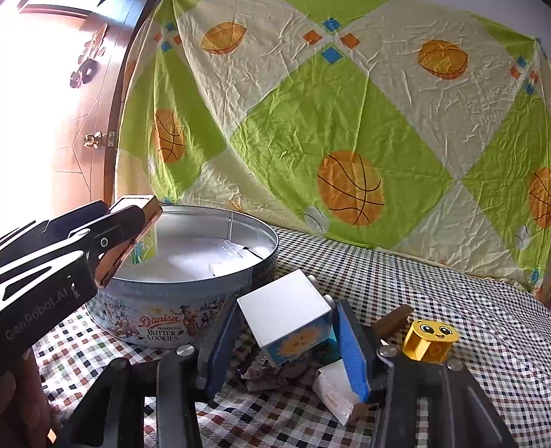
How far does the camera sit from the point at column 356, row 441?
9.9 cm.
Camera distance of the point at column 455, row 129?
37.6 cm.
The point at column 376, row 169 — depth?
45.7 cm.
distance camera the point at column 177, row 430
3.8 cm.
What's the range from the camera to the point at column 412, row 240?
46.6 cm.
